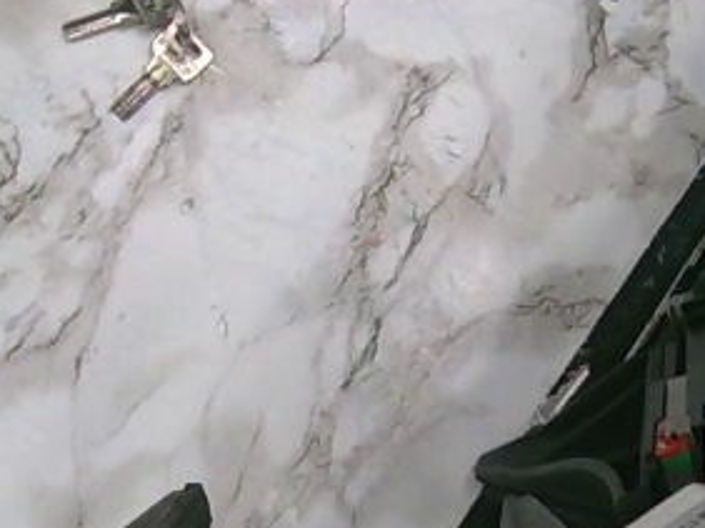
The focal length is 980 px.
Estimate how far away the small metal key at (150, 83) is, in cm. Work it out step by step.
True span ≈ 3.9 cm
Opposite edges: (119, 115), (197, 37)
Span in the image = √((197 - 119)² + (115 - 37)²) = 110 px
Distance from the camera = focal length × true span / span in the image = 980 × 3.9 / 110 = 34.7 cm
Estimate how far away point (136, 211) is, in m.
0.337
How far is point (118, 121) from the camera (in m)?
0.337
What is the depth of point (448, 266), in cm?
37.2
